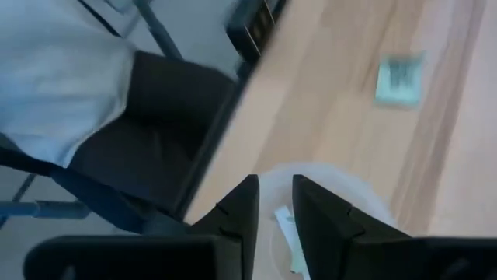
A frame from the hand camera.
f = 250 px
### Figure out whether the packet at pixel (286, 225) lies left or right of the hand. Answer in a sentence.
Relative to my fingers, the packet at pixel (286, 225) is on my right.

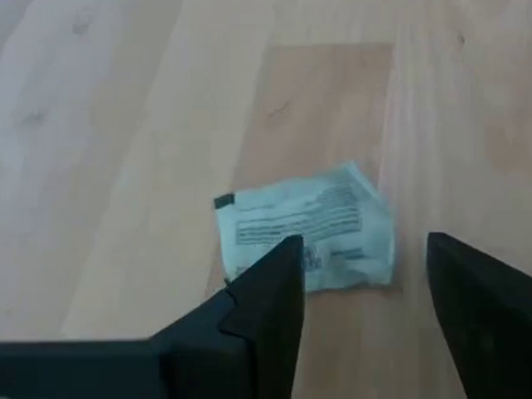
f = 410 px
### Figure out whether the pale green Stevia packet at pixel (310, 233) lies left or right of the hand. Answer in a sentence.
Relative to my fingers, the pale green Stevia packet at pixel (310, 233) is on my left.

